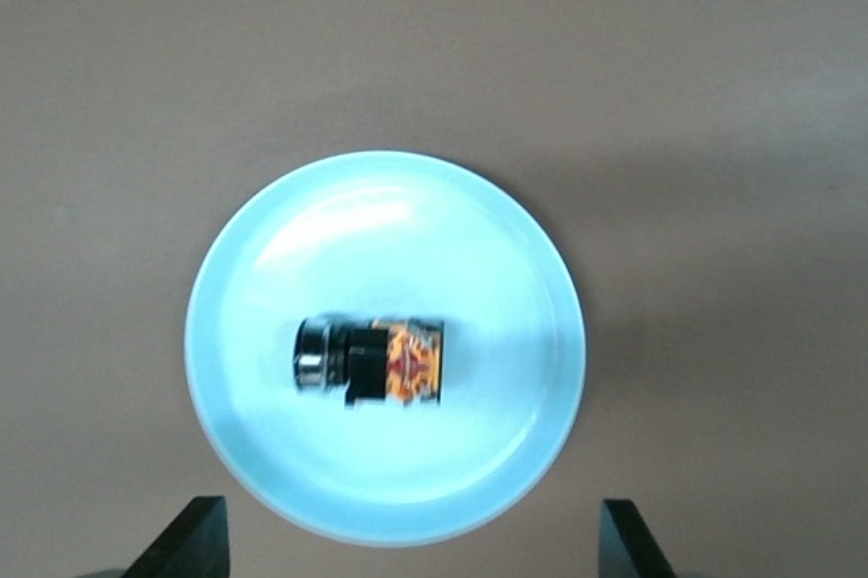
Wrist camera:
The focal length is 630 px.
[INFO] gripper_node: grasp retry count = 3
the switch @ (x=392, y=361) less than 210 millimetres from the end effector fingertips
yes
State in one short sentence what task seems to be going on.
A gripper seems to be positioned to pick up the black and orange part from the plate, or to have just placed it there.
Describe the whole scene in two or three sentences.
A round light blue plate sits on a plain brownish-grey surface, with a small black and orange part that looks like a push-button switch lying on it. Two dark gripper fingers show at the bottom edge of the photo. Light glares off the plate, and soft shadows fall across the surface to the right.
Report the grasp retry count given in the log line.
The grasp retry count is 3.
